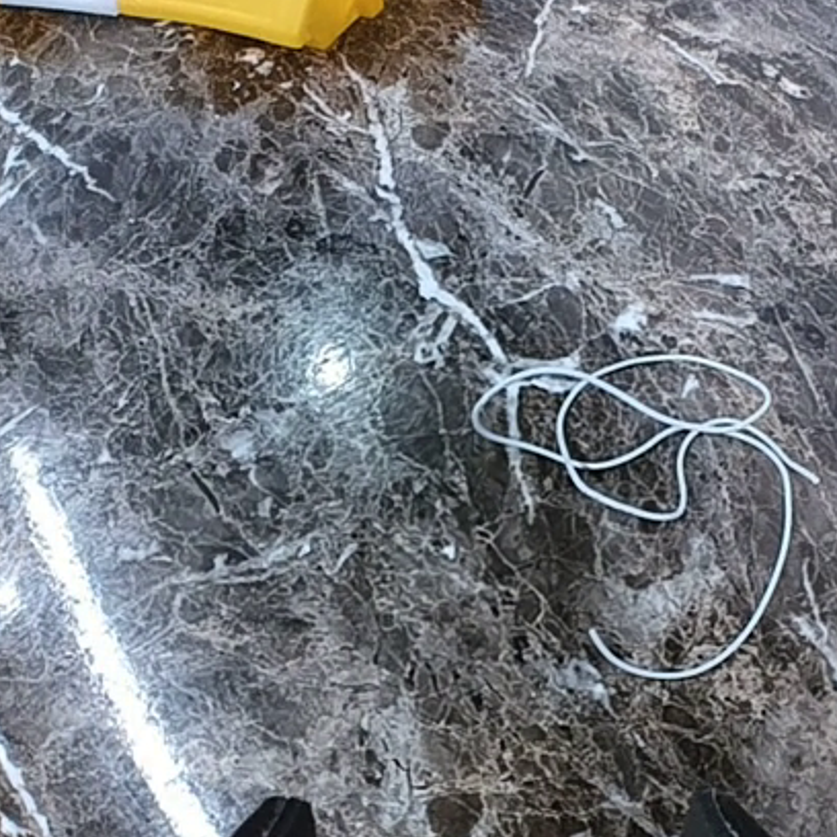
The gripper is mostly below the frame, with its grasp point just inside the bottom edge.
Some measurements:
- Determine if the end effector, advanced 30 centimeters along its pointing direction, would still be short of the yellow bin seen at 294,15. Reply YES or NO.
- NO
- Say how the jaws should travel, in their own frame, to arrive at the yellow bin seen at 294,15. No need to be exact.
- left: 8 centimeters; up: 16 centimeters; forward: 23 centimeters
